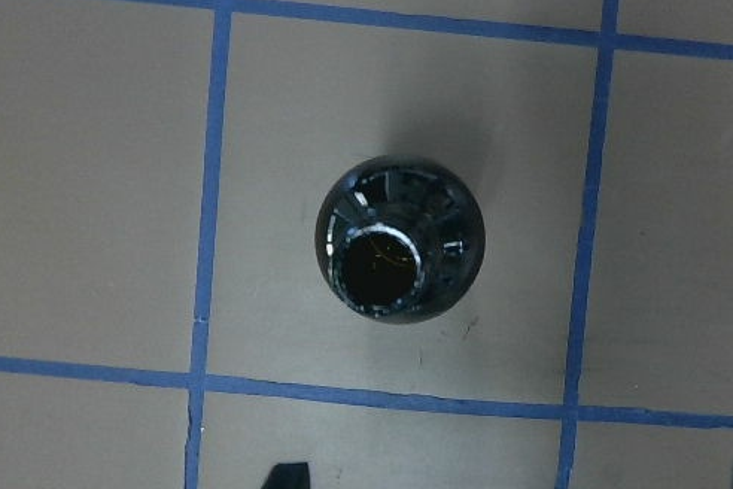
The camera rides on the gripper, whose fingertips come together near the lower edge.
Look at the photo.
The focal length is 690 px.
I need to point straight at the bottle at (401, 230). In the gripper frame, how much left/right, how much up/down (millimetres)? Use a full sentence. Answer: Aligning the claw with the bottle at (401, 230) in the end effector's frame takes 32 millimetres to the left and 51 millimetres up.
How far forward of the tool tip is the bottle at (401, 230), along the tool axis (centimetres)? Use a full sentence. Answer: The approach-axis offset between the TCP and the bottle at (401, 230) is 6.0 centimetres.
